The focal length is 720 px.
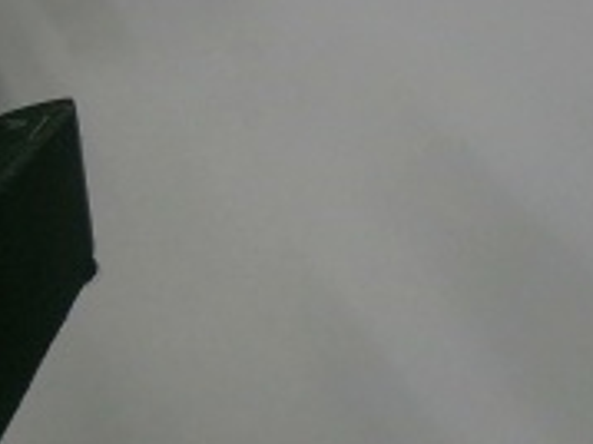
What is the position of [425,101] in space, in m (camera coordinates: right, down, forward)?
(0.049, -0.046, 0.266)

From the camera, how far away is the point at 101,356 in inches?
9.54

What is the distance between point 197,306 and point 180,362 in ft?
0.062

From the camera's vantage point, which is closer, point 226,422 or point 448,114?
point 226,422

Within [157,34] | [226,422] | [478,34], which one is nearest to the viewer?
[226,422]

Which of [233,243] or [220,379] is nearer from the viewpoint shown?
[220,379]

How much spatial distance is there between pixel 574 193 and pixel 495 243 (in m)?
0.033

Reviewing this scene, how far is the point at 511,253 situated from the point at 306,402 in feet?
0.262

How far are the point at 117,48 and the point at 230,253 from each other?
0.388ft

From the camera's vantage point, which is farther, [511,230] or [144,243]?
[144,243]

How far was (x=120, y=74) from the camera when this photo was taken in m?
0.302

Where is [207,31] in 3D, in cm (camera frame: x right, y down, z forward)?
(-3.8, -8.2, 30.5)

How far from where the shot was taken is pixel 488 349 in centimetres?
21.8

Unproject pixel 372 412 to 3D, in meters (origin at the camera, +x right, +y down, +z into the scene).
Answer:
(0.023, 0.055, 0.217)

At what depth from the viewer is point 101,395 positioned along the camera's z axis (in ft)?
0.773

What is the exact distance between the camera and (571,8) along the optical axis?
274 mm

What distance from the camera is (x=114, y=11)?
0.322 m

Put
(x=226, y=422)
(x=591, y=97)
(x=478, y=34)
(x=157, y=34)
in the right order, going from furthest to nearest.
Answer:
(x=157, y=34)
(x=478, y=34)
(x=591, y=97)
(x=226, y=422)

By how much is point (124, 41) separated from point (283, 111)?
86 millimetres

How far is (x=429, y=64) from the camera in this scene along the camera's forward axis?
0.898 feet

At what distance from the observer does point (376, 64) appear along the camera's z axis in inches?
10.97

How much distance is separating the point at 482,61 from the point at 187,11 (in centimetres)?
13.1

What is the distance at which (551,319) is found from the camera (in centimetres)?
21.9
